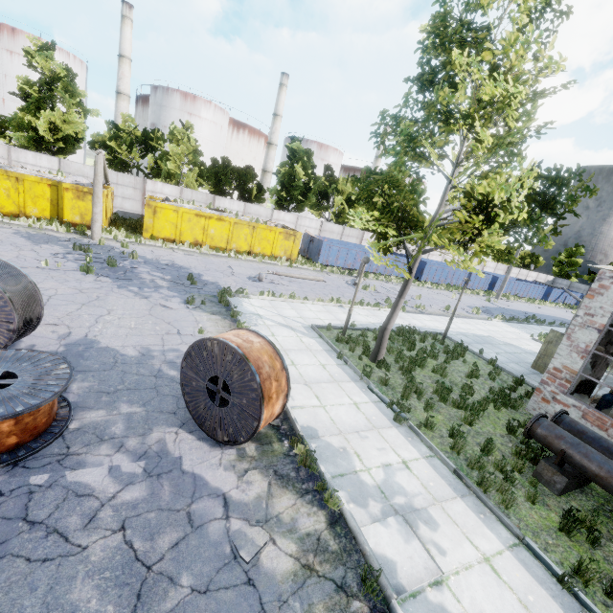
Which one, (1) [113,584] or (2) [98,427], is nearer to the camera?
(1) [113,584]

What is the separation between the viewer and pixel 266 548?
436 centimetres

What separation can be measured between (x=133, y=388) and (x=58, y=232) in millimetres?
16144

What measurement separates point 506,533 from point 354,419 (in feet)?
11.4

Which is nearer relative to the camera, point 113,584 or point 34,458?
point 113,584

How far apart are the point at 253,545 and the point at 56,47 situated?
63.9 metres

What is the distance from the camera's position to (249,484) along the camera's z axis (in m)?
5.21

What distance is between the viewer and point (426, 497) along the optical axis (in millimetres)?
5902

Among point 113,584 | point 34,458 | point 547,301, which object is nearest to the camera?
point 113,584

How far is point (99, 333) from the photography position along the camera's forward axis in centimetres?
857

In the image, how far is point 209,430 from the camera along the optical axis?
19.7 feet

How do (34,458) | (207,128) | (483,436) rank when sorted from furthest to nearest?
1. (207,128)
2. (483,436)
3. (34,458)

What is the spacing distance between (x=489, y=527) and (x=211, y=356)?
5.99 m

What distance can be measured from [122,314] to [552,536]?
12106 millimetres

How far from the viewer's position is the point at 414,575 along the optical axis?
446cm

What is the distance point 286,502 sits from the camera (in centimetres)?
511

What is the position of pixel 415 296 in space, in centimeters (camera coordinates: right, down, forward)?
(883, -82, 2491)

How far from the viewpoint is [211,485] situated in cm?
507

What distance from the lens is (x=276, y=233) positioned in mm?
24828

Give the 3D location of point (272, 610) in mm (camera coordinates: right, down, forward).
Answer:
(-412, 3686, 3715)

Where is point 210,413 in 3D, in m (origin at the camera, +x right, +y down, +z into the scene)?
(-1.86, 2.06, 5.92)

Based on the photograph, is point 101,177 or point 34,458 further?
point 101,177

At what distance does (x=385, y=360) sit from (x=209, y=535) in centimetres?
798
